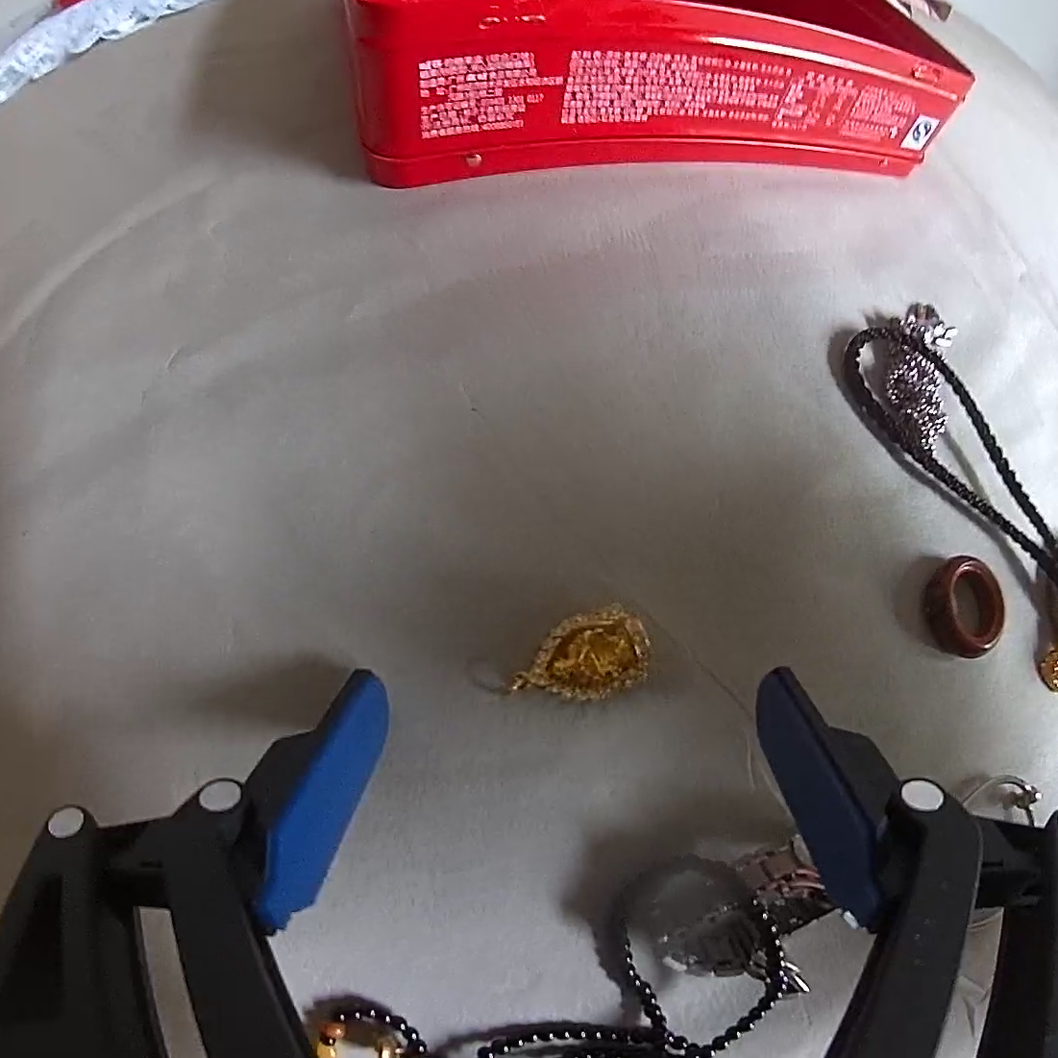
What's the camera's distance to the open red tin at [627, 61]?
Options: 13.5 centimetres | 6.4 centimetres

13.5 centimetres

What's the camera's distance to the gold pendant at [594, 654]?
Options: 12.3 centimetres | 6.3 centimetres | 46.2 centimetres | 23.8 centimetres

12.3 centimetres

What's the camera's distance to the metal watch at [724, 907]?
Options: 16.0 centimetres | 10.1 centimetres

10.1 centimetres

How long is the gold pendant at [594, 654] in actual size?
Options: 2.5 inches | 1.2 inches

1.2 inches

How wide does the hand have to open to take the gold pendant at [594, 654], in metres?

0.019 metres

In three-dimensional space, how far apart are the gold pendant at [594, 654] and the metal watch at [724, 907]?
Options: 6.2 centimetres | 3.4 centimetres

6.2 centimetres

